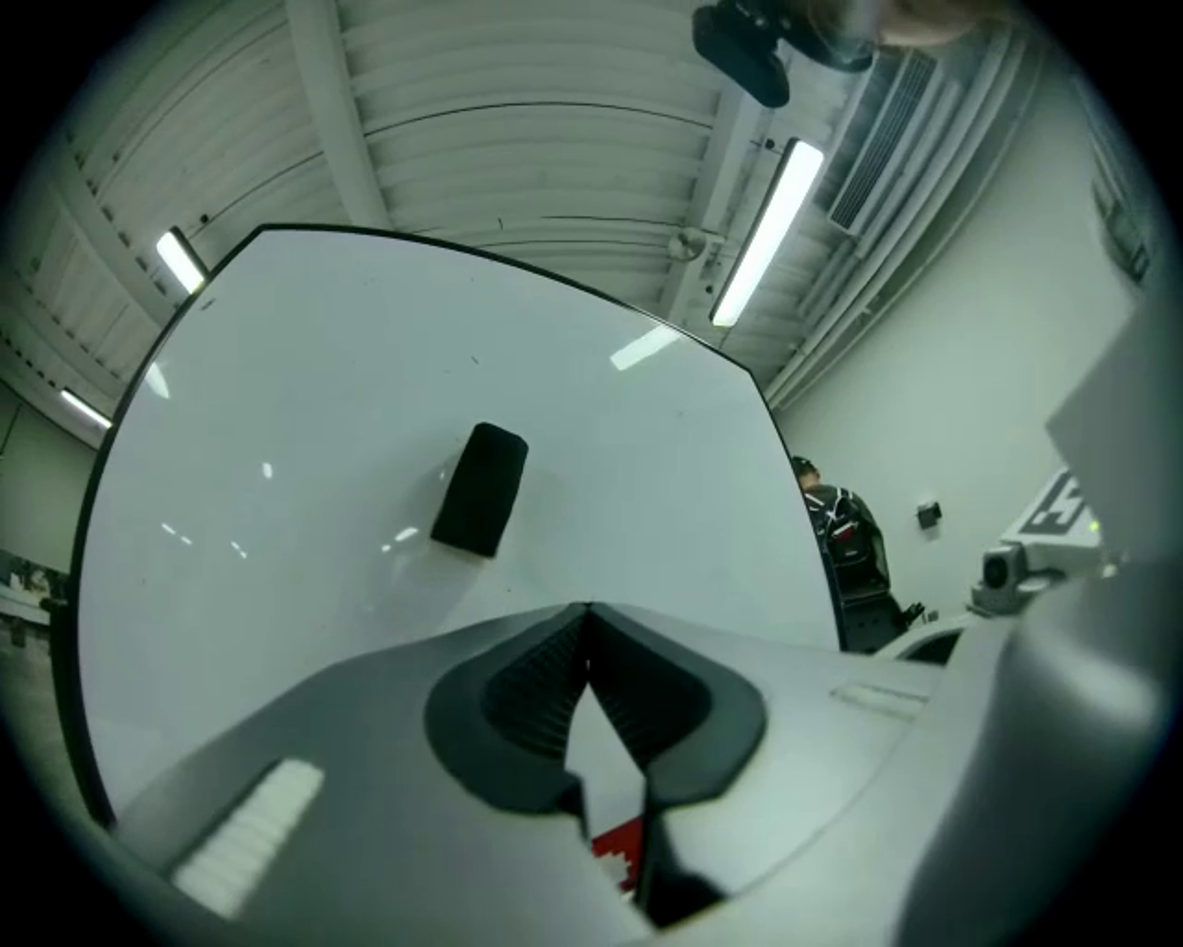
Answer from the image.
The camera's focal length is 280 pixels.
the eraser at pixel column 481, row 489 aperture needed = 5.1 cm.
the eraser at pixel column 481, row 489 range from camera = 21.1 cm.
